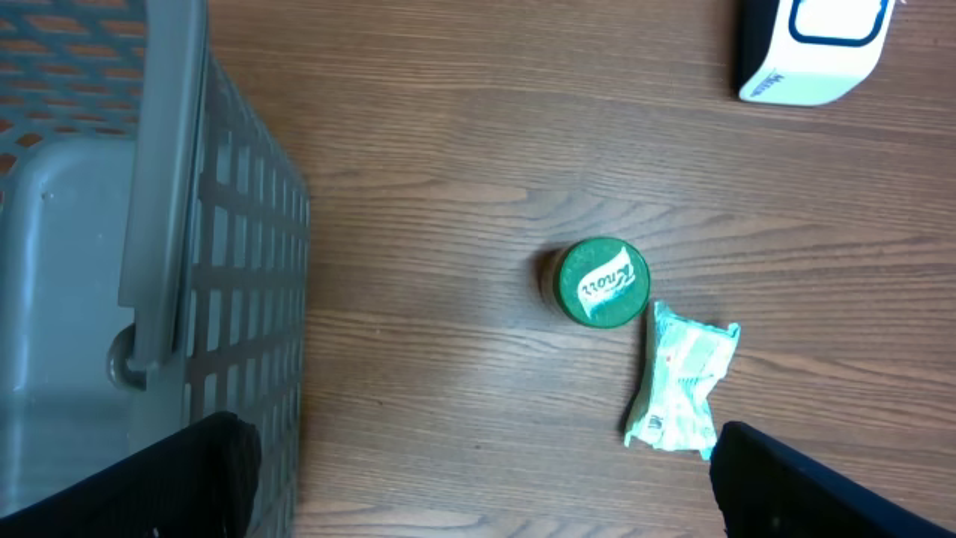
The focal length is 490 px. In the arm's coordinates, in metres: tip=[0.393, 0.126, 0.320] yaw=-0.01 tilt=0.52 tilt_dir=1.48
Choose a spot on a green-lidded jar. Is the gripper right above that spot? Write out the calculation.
Green-lidded jar: pixel (595, 283)
Spot straight below the gripper: (461, 332)
Gap right in the picture ≈ 0.091 m
Gap up in the picture ≈ 0.041 m
Picture right, in the arm's axes = (cos(yaw), sin(yaw)) = (cos(-0.01), sin(-0.01)) = (1.000, -0.010)
Picture up, in the arm's axes = (-sin(yaw), cos(yaw)) = (0.010, 1.000)
Move = gap right * picture right + gap up * picture up = 0.091 * (1.000, -0.010) + 0.041 * (0.010, 1.000) = (0.091, 0.040) m
Goal = tip + move = (0.393, 0.126) + (0.091, 0.040) = (0.484, 0.166) m
Distance to move = sqrt(0.091^2 + 0.040^2) = 0.099 m
Lined up (within 0.02 m)? 0.099 >= 0.02, so no
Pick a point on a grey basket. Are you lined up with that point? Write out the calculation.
Grey basket: pixel (154, 196)
Spot straight below the gripper: (461, 332)
Gap right in the picture ≈ -0.098 m
Gap up in the picture ≈ 0.059 m
Picture right, in the arm's axes = (cos(yaw), sin(yaw)) = (cos(-0.01), sin(-0.01)) = (1.000, -0.010)
Picture up, in the arm's axes = (-sin(yaw), cos(yaw)) = (0.010, 1.000)
Move = gap right * picture right + gap up * picture up = -0.098 * (1.000, -0.010) + 0.059 * (0.010, 1.000) = (-0.097, 0.060) m
Goal = tip + move = (0.393, 0.126) + (-0.097, 0.060) = (0.296, 0.186) m
Distance to move = sqrt((-0.097)^2 + 0.060^2) = 0.114 m
Lined up (within 0.02 m)? 0.114 >= 0.02, so no
